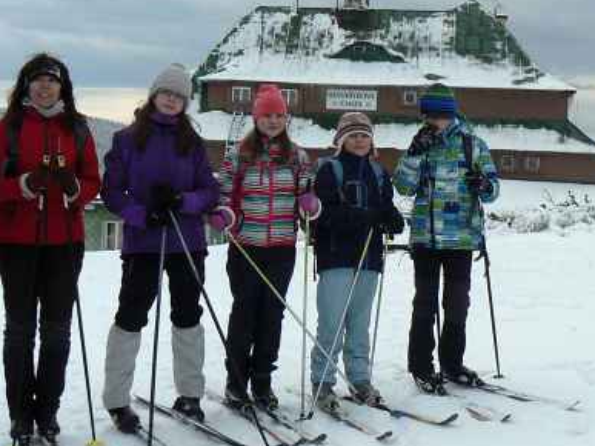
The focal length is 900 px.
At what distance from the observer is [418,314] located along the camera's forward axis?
6.14 meters

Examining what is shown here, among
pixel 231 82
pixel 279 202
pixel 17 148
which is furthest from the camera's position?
pixel 231 82

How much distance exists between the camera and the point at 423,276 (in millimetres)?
6128

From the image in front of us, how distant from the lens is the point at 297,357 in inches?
305

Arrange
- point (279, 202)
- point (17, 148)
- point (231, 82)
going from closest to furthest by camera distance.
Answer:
point (17, 148), point (279, 202), point (231, 82)

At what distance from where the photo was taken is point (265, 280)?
17.7ft

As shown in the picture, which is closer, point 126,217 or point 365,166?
point 126,217

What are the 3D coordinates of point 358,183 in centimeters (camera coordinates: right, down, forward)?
(39, -25, 573)

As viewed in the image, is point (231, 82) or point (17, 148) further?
point (231, 82)

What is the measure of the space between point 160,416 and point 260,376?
0.66 meters

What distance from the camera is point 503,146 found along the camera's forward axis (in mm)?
37906

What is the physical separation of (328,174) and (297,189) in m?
0.31

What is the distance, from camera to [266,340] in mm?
5525

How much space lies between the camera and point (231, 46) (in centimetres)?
3987

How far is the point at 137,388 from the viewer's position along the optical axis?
629 centimetres

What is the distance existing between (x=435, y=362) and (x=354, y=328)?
193 centimetres

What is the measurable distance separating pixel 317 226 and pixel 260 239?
480 millimetres

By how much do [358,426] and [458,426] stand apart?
628 millimetres

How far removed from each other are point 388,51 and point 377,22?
174cm

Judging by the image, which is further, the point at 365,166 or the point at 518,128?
the point at 518,128

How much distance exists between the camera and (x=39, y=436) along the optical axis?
489 centimetres

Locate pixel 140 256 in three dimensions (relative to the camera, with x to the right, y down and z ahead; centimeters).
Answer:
(-87, 18, 499)

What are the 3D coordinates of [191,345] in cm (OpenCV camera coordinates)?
(-62, 72, 526)
